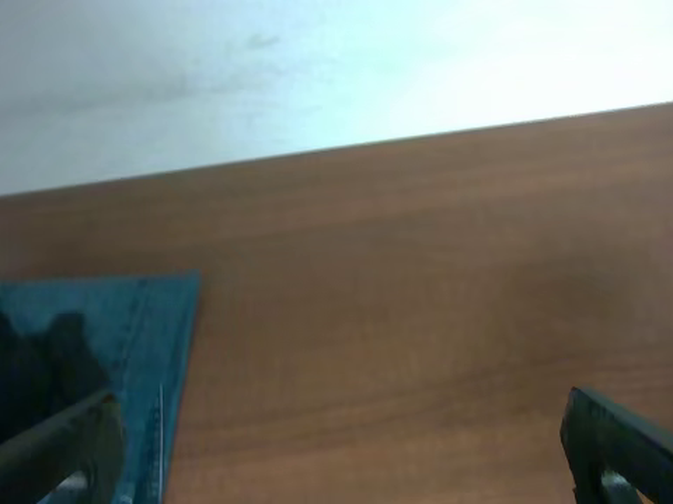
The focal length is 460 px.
pixel x=586, y=153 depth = 622 millimeters
sensor-to-pixel x=295, y=228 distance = 578 millimeters
measured depth of pixel x=386, y=283 = 513 millimeters
